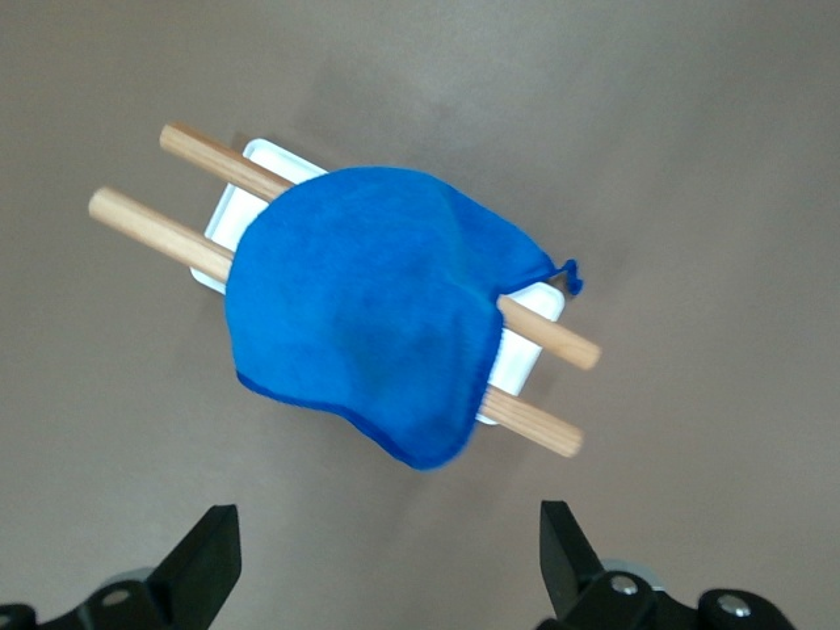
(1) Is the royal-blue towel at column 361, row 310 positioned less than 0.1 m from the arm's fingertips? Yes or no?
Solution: Yes.
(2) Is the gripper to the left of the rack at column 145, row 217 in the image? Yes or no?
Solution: No.
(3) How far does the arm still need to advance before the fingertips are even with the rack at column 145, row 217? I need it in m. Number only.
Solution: 0.06
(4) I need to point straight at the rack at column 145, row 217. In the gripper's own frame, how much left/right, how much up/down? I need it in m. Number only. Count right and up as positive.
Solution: [-0.11, 0.10]
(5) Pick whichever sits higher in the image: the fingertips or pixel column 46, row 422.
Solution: Pixel column 46, row 422.
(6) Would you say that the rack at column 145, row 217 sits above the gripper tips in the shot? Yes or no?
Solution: Yes.
